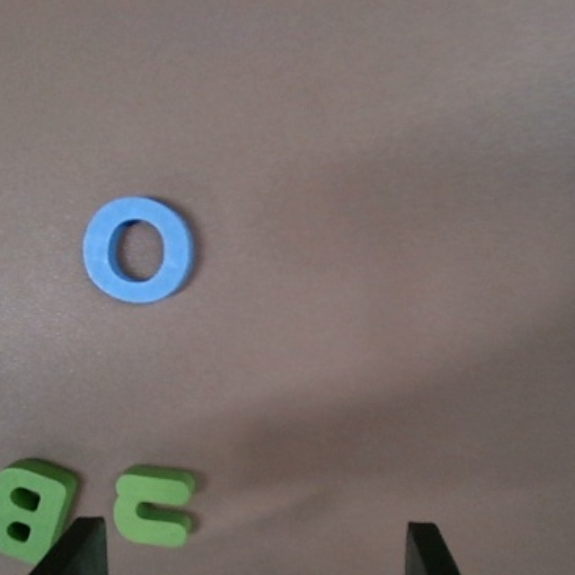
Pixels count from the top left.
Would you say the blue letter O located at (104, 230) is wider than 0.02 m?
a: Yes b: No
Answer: a
